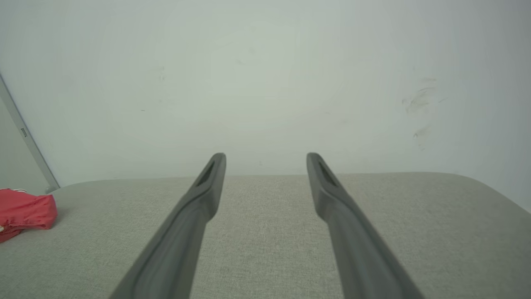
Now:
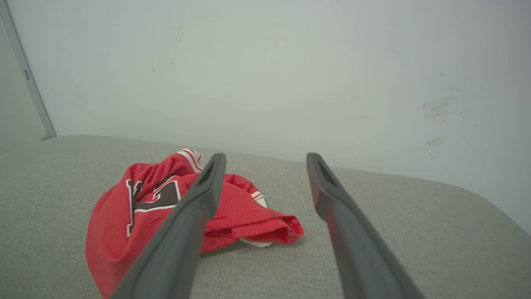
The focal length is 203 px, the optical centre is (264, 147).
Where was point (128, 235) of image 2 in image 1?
hidden
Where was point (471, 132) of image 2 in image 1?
[454, 117]
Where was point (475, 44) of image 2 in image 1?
[438, 36]
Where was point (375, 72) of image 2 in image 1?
[349, 78]
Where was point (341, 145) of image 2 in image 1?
[332, 151]
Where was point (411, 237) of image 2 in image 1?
[404, 234]
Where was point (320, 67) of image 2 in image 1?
[297, 82]
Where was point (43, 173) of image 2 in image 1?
[49, 228]
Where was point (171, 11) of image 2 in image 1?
[151, 54]
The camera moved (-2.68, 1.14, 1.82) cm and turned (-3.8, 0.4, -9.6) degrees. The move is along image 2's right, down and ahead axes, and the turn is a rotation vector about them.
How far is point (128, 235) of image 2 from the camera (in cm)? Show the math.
In image 1: hidden, so can't triangulate
Depth by eye ≈ 16.7 cm
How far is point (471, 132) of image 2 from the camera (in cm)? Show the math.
In image 1: (454, 117)
Lens distortion: too large to triangulate
Depth by eye ≈ 51.9 cm
